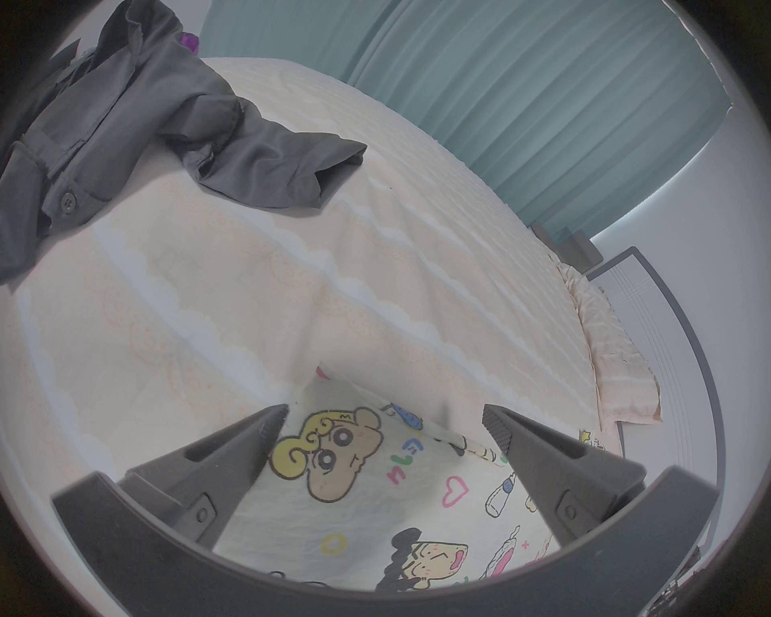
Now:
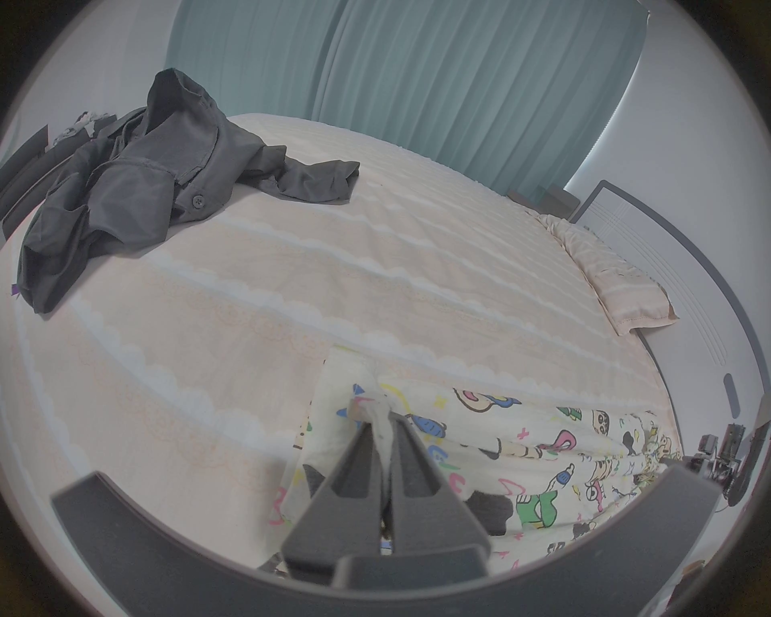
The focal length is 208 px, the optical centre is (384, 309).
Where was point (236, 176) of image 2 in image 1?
[137, 148]
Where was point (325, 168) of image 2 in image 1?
[305, 144]
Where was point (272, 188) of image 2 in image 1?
[193, 169]
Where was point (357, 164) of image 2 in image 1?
[361, 147]
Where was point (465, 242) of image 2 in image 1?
[484, 320]
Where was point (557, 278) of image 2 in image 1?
[568, 366]
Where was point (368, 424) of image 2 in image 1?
moved
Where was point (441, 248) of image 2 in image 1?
[447, 339]
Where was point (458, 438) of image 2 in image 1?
moved
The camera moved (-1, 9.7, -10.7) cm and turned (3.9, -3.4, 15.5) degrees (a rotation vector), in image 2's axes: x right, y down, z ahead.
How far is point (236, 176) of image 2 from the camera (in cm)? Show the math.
Match in image 1: (137, 148)
Lens distortion: too large to triangulate
Depth ≈ 17.8 cm
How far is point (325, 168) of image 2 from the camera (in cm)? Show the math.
Match in image 1: (305, 144)
Lens distortion: too large to triangulate
Depth ≈ 27.0 cm
